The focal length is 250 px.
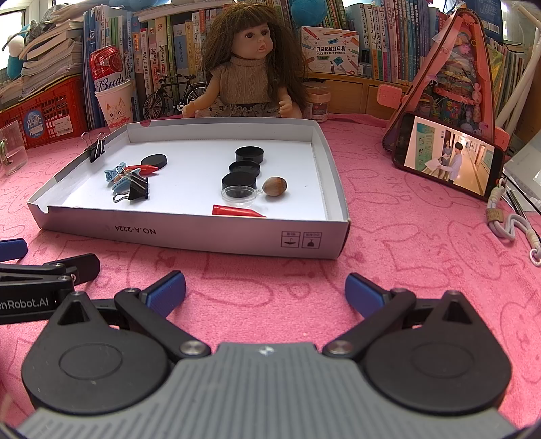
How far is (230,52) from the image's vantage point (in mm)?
345

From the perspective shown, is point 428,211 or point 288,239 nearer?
point 288,239

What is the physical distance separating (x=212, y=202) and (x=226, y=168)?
0.068 metres

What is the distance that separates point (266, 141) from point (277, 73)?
0.456ft

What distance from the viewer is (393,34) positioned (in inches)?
15.11

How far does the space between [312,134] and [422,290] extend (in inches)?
10.23

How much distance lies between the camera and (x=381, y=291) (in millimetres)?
98

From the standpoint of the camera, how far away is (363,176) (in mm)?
281

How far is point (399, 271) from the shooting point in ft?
0.548

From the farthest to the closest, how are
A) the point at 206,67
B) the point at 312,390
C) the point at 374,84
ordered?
the point at 374,84 → the point at 206,67 → the point at 312,390

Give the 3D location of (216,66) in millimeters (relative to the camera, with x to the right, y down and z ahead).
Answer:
(-88, -256, 374)

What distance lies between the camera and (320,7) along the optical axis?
355 millimetres

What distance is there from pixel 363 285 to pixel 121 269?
0.164m

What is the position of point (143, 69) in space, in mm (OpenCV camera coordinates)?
(-270, -318, 436)

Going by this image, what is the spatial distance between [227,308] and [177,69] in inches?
20.23

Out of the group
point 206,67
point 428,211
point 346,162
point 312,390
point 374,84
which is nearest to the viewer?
point 312,390

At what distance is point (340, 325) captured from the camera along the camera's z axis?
0.136 meters

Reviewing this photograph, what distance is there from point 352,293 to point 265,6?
413mm

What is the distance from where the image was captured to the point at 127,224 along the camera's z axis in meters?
0.169

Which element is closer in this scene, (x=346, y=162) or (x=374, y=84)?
(x=346, y=162)

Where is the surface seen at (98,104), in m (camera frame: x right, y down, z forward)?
(-0.393, -0.258, 0.447)

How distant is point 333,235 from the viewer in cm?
16.2

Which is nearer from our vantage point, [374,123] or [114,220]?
[114,220]
